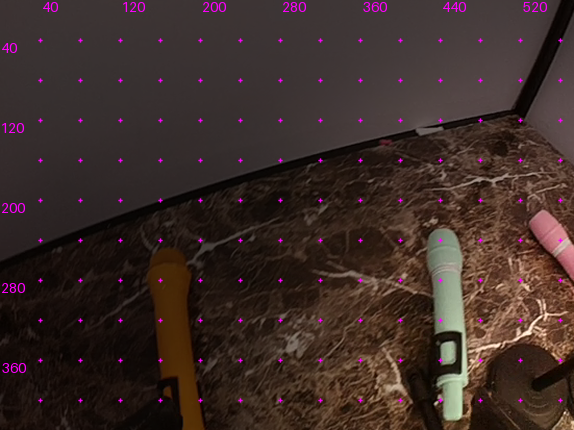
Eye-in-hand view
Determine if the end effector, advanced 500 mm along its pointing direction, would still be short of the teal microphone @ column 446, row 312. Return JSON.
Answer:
{"answer": false}
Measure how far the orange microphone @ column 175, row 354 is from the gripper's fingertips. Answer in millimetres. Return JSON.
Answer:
{"answer_mm": 250}
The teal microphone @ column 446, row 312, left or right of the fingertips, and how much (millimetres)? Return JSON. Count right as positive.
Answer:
{"right_mm": 133}
